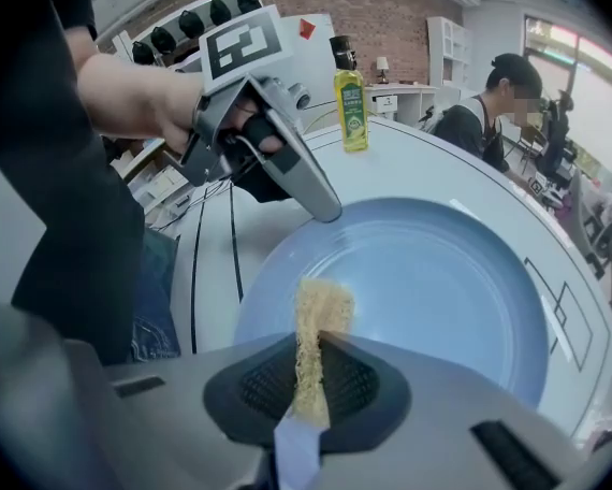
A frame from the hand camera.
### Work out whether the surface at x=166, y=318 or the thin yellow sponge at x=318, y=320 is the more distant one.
The surface at x=166, y=318

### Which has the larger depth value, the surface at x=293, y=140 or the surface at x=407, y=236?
The surface at x=407, y=236

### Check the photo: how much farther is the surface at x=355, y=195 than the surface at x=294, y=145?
0.111 meters

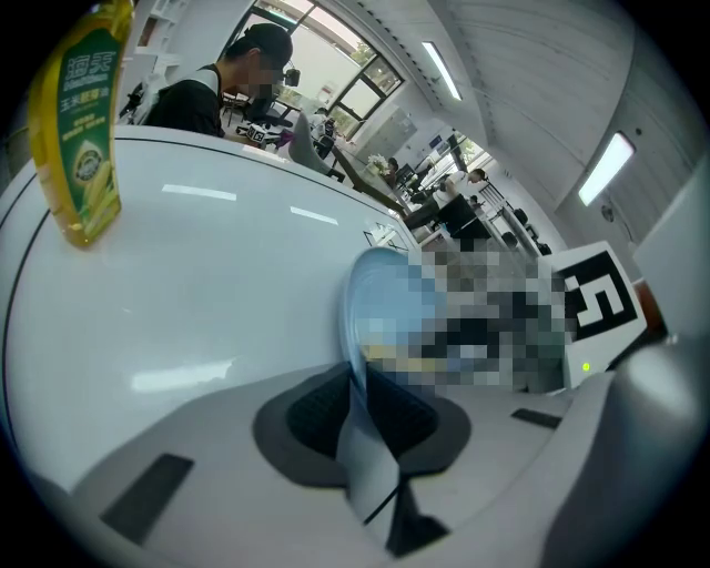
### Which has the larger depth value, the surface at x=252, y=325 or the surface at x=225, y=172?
The surface at x=225, y=172

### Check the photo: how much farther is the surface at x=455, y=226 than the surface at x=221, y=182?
2.041 meters

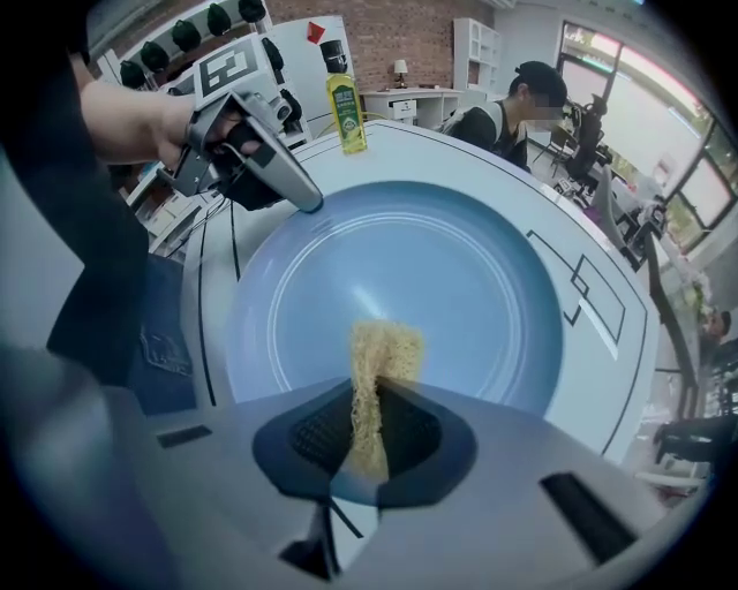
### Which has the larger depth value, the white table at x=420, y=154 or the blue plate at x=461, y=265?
The white table

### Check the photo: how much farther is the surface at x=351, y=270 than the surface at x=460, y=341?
0.035 meters

